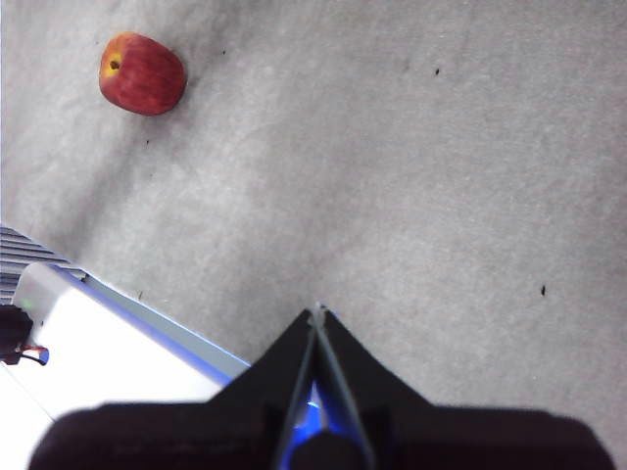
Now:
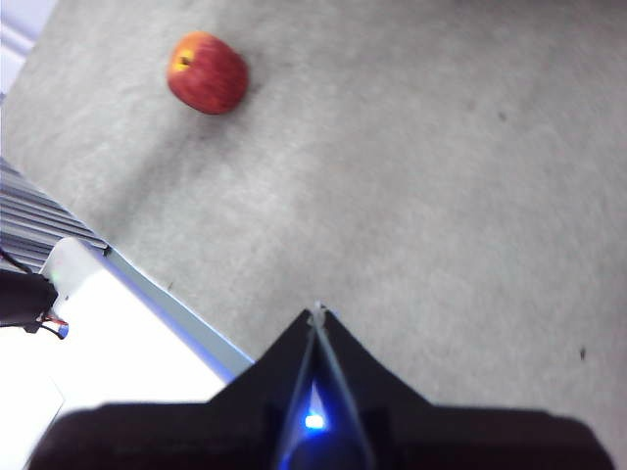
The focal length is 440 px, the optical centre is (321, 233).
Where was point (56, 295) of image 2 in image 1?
[31, 322]
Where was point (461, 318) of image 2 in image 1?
[425, 278]
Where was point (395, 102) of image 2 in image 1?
[332, 74]
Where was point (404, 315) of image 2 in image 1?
[370, 284]
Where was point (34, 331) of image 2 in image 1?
[15, 362]
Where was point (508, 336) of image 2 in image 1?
[471, 287]
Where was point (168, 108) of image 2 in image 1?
[111, 116]
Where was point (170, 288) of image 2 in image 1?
[141, 297]
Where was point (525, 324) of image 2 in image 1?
[486, 273]
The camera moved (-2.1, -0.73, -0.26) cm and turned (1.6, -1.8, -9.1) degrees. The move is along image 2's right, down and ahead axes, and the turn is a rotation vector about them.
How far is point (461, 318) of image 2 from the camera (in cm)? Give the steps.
In image 1: (425, 278)
Lens distortion: small
Without the rotation = (425, 278) rotated by (-1.6, 1.8, 9.1) degrees = (431, 308)
Disparity in x = 431 - 461 = -30 px
Pixels from centre = 431 - 321 = 110 px
Depth = (focal length * move right - pixels from centre * move ahead) / disparity = (440 * (-2.1) - 110 * (-0.26)) / (-30) = (-924 - (-28.6)) / (-30) = -895.4 / (-30) = 29.8 cm
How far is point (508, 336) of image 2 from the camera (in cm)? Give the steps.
In image 1: (471, 287)
Lens distortion: small
Without the rotation = (471, 287) rotated by (-1.6, 1.8, 9.1) degrees = (476, 325)
Disparity in x = 476 - 508 = -32 px
Pixels from centre = 476 - 321 = 155 px
Depth = (focal length * move right - pixels from centre * move ahead) / disparity = (440 * (-2.1) - 155 * (-0.26)) / (-32) = (-924 - (-40.3)) / (-32) = -883.7 / (-32) = 27.6 cm
